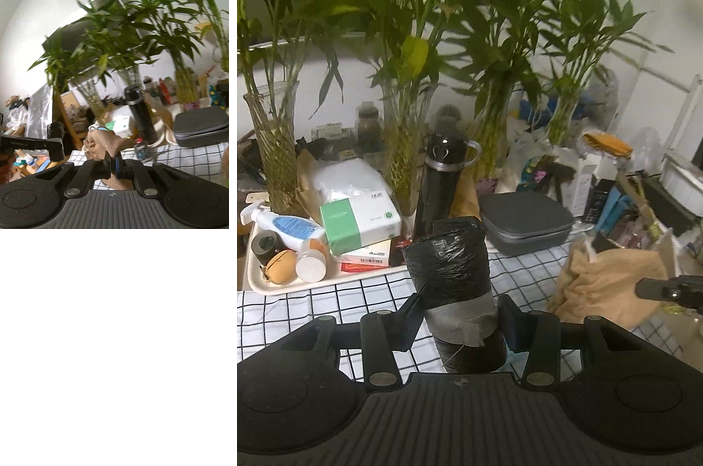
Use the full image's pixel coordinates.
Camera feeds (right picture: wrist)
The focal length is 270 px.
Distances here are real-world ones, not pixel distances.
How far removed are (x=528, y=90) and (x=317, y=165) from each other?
0.529 meters

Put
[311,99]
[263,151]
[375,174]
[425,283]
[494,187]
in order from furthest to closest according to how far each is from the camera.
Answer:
[311,99] → [494,187] → [375,174] → [263,151] → [425,283]

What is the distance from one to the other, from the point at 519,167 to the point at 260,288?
2.189 feet

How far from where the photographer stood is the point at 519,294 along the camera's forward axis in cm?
49.4

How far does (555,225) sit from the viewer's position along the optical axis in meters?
0.549

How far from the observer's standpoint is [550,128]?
2.342 feet

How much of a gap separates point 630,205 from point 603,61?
3.395 ft

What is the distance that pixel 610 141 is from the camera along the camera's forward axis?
0.799m

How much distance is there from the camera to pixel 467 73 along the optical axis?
0.409 metres

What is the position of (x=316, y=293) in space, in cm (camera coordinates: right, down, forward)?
(-26.1, 10.2, 39.2)

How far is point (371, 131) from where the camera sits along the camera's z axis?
0.781 m

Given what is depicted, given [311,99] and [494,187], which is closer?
[494,187]

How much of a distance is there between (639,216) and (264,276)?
84.3 cm

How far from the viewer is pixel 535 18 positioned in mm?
440

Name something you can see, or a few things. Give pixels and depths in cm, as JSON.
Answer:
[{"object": "cream tray", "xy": [259, 282], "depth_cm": 35.8}, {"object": "grey zip case", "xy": [526, 223], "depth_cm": 54.0}, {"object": "black thermos", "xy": [440, 187], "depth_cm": 42.7}, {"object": "checked tablecloth", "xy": [283, 316], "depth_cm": 34.1}, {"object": "green-and-white tissue box", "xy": [359, 223], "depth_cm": 42.2}]

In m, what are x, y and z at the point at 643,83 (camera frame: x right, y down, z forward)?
(0.847, -0.725, 0.935)

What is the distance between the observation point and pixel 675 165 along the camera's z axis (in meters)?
0.585

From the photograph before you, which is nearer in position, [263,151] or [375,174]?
[263,151]
